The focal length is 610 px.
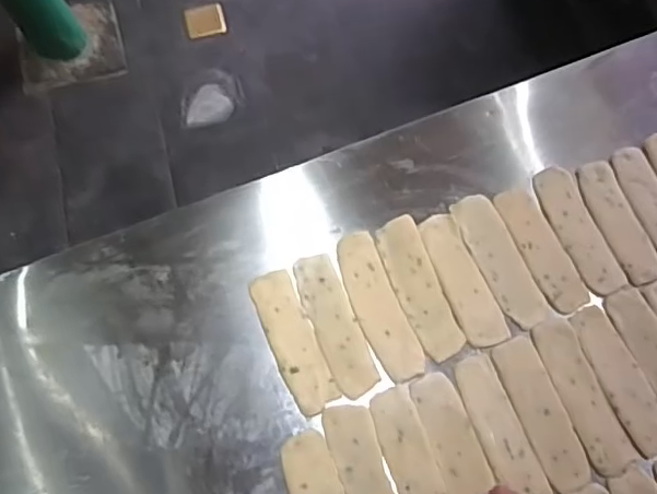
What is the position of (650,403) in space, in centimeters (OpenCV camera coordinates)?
(39.6, 19.2, 69.1)

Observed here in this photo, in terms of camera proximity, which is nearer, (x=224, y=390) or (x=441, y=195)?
(x=224, y=390)

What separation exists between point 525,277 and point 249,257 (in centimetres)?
36.7

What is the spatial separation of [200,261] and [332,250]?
0.175 m

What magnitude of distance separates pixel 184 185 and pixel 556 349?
128.7 centimetres

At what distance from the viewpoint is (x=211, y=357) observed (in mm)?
777

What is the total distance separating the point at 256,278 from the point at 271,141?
1.052 metres

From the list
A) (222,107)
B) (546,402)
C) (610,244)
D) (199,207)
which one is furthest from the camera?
(222,107)

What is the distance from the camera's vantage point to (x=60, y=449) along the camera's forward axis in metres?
0.740

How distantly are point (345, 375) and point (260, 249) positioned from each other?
0.683ft

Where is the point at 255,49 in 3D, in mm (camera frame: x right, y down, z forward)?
(-215, -602, 1993)

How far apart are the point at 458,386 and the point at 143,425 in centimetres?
38.2

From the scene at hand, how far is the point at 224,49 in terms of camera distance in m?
2.052

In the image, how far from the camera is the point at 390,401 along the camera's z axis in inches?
28.60

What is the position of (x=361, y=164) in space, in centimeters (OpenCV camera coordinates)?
(5.0, -11.7, 89.2)

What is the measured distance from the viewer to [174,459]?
72.9 cm

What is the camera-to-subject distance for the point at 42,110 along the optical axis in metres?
1.998

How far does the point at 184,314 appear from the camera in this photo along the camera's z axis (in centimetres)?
80.7

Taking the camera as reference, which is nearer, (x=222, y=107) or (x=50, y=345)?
(x=50, y=345)

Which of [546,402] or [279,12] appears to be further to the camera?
[279,12]

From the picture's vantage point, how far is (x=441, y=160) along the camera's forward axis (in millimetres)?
881

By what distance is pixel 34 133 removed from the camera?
1954mm

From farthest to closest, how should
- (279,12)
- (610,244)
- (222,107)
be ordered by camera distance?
(279,12), (222,107), (610,244)
